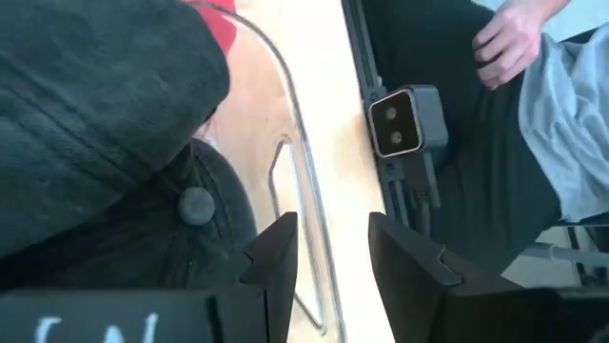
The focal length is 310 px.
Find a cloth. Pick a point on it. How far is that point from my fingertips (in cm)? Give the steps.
Where the fingertips would meet: at (335, 228), depth ≈ 11.0 cm
Cloth: at (563, 112), depth ≈ 54.1 cm
Ahead = object depth − fingertip depth = 54.1 − 11.0 = 43.1 cm
Right of the fingertips ≈ 44.5 cm
Down from the fingertips ≈ -12.9 cm
Straight-line distance = √(ahead² + right² + down²) = √(43.1² + 44.5² + (-12.9)²) = 63.3 cm
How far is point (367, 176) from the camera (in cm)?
24.4
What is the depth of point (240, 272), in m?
0.065
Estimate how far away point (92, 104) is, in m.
0.073
